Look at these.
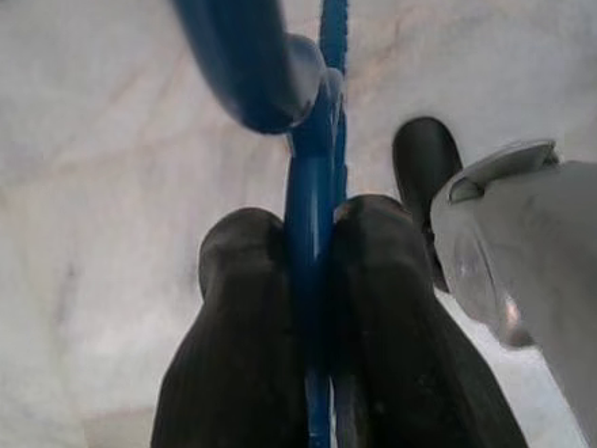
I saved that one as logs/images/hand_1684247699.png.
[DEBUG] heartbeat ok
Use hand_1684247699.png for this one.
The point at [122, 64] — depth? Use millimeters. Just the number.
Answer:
607
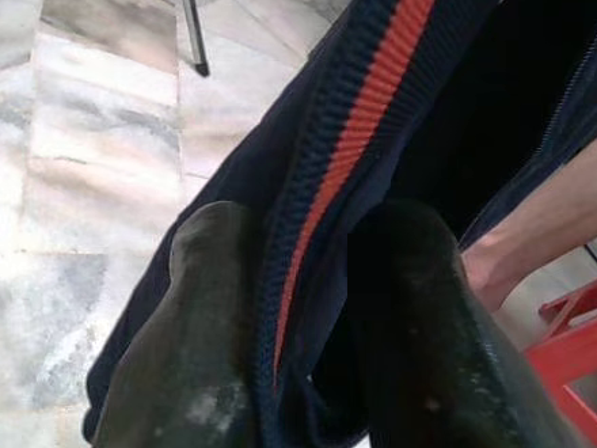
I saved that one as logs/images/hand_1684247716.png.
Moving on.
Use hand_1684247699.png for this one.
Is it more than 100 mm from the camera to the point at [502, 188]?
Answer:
Yes
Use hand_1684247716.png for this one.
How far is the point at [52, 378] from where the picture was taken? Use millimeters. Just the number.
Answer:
708
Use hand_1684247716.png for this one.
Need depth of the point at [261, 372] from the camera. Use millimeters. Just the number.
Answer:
64
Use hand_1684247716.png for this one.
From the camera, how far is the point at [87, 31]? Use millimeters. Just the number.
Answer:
1143
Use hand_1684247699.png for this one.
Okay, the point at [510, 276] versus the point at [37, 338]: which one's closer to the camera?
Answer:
point at [510, 276]
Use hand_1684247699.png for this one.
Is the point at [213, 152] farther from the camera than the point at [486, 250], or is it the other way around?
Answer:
point at [213, 152]
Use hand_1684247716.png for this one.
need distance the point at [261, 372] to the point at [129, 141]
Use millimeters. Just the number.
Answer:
1003
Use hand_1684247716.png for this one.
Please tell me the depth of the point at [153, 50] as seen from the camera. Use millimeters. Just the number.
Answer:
1190
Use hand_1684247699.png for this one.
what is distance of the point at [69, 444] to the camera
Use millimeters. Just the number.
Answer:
706
